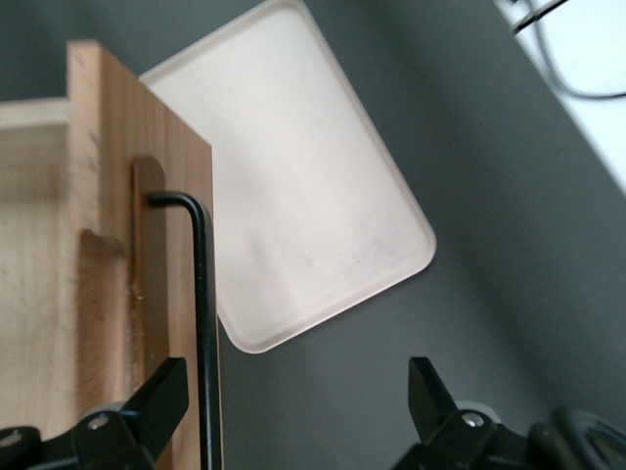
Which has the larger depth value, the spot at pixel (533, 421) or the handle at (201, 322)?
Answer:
the spot at pixel (533, 421)
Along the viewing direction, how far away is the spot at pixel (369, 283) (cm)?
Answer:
45.1 centimetres
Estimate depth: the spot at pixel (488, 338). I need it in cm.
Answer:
43.2 centimetres
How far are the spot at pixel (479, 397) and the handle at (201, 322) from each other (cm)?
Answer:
37.7 centimetres
